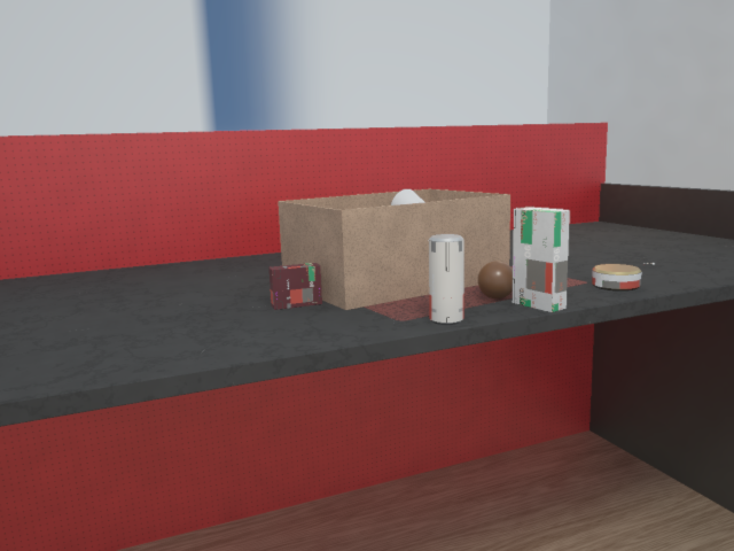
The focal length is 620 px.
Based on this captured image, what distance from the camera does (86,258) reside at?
148.0 centimetres

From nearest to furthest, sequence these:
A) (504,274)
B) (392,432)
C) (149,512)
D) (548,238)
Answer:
(548,238) → (504,274) → (149,512) → (392,432)

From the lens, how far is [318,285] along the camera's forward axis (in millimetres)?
1086

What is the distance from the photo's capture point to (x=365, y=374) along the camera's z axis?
71.95 inches

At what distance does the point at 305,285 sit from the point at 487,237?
0.37m

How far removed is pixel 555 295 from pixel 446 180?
2.893ft

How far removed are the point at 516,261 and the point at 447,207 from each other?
0.17 meters

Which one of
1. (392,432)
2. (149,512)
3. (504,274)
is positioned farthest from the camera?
(392,432)

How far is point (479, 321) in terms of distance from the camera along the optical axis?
95.7 centimetres

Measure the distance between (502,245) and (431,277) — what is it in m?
0.33

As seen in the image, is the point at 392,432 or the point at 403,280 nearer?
the point at 403,280

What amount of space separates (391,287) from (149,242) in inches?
28.93

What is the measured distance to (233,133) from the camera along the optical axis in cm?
155.9

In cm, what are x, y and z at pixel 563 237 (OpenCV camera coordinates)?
(31.4, -6.1, 98.3)

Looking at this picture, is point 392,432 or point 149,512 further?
point 392,432

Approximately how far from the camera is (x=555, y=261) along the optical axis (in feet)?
3.22

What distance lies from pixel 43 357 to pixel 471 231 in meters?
0.75

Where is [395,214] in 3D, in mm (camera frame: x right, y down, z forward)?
(49, -107, 1073)

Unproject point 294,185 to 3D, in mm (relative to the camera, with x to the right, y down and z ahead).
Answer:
(-194, -240, 1643)

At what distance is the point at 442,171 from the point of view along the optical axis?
180.5 centimetres

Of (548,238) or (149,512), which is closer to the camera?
(548,238)

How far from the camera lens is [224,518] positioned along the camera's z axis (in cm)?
173.7

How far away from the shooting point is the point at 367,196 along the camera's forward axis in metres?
1.34
